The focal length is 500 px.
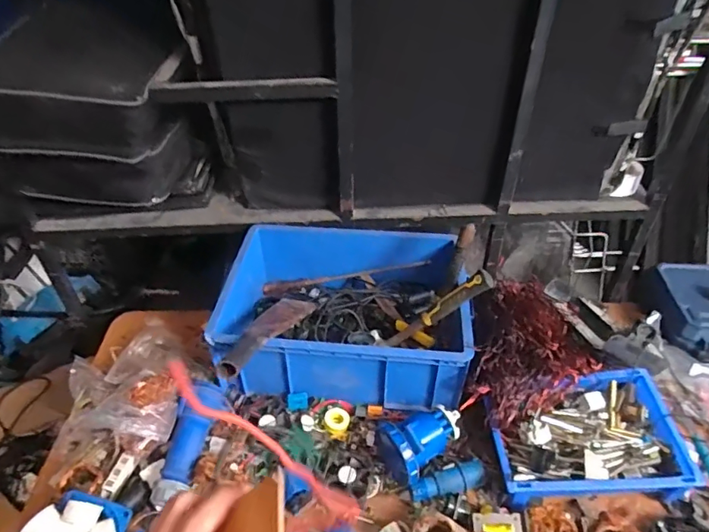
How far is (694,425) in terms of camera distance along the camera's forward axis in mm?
934

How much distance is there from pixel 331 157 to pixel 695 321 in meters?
0.853

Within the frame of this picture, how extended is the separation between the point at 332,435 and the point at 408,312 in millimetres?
349

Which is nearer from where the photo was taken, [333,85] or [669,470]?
[669,470]

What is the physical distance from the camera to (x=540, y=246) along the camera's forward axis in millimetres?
1630

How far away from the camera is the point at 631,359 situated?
3.174 ft

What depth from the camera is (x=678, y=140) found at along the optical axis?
3.679 ft

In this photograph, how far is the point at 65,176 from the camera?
1026mm

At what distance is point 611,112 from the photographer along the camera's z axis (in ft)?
3.520

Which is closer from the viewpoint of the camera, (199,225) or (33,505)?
(33,505)

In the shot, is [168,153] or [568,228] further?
[568,228]

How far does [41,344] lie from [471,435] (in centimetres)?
137.4

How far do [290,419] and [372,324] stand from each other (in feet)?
0.913

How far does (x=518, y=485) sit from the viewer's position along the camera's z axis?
0.805 metres

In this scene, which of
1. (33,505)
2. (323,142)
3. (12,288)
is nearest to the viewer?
(33,505)

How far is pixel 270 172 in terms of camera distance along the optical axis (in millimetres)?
1186

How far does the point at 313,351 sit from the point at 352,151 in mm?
461

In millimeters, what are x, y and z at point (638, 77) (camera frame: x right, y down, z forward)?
(587, -390, 1035)

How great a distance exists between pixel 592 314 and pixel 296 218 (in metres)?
0.687

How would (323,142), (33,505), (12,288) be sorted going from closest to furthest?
(33,505) → (323,142) → (12,288)

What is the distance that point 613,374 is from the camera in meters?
0.957

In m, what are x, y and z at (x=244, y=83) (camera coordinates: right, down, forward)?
(-0.219, -0.364, 0.999)

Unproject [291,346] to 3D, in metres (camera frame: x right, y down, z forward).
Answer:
(-0.112, 0.143, 0.889)
